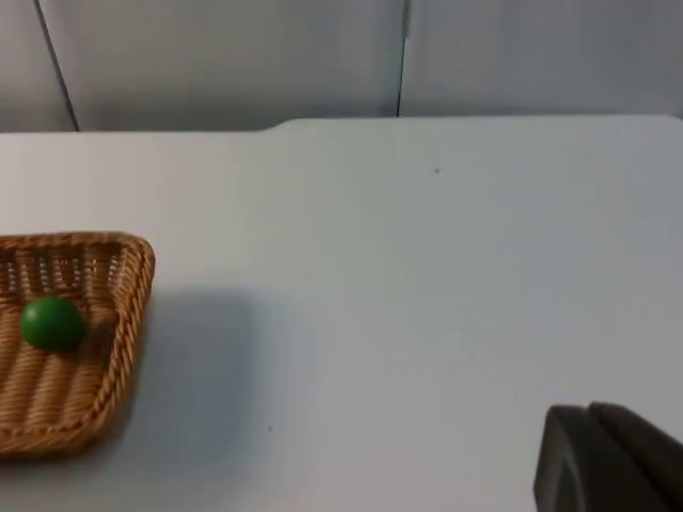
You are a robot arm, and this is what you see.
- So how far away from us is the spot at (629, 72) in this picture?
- 77.1 cm.
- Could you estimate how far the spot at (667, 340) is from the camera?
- 52.9 cm.
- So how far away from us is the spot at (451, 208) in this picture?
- 65.2 cm.
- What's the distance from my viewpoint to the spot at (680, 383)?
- 49.8 cm.
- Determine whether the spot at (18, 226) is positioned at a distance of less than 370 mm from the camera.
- No.
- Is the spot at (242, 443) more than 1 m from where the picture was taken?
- No.
